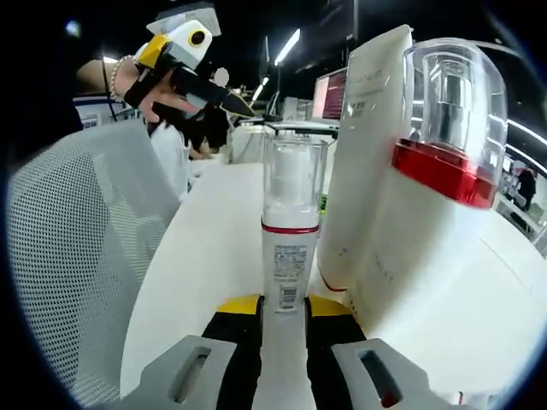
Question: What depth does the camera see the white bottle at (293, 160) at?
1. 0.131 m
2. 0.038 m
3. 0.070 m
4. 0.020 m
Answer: 3

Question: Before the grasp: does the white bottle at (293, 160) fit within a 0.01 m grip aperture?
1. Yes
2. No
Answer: 2

